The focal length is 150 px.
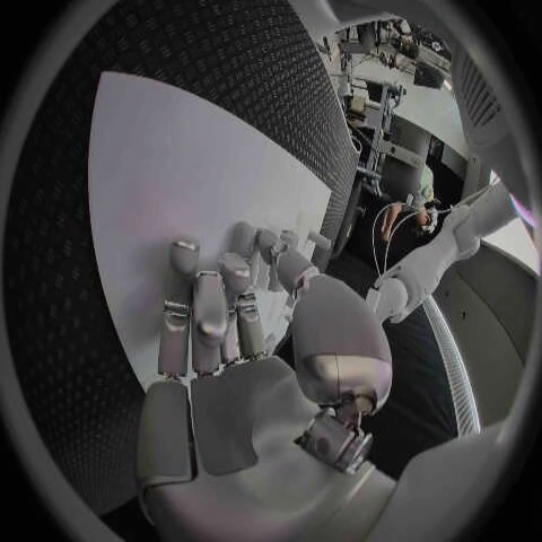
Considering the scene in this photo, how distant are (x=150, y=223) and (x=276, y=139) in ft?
0.404

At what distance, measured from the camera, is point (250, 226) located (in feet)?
0.472

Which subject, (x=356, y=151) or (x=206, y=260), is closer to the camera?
(x=206, y=260)

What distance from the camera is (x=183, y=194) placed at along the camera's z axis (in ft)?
0.267

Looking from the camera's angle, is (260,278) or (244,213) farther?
(260,278)

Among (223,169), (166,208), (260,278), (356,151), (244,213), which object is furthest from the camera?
(356,151)

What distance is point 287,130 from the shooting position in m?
0.133

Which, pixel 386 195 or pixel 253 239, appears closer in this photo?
pixel 253 239

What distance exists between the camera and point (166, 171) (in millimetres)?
67

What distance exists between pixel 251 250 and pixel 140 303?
0.110m

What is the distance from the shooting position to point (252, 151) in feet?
0.360

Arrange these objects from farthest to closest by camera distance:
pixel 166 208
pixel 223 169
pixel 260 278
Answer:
pixel 260 278
pixel 223 169
pixel 166 208

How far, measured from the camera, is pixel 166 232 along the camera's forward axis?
8.2 cm

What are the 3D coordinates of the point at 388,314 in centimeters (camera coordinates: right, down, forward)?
(30.1, 8.8, 29.6)

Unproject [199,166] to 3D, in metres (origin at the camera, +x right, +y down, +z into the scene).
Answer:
(-0.043, -0.053, 0.082)

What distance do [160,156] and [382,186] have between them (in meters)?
1.329

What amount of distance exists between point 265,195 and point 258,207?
0.013m

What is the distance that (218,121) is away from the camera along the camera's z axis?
7.7 centimetres

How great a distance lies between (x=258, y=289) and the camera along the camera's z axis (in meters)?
0.202

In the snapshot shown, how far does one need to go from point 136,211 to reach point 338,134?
352mm

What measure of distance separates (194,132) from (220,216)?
0.053 m

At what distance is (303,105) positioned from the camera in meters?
0.134

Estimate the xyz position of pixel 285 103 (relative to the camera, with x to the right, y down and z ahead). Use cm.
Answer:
(1.8, -13.1, 11.3)
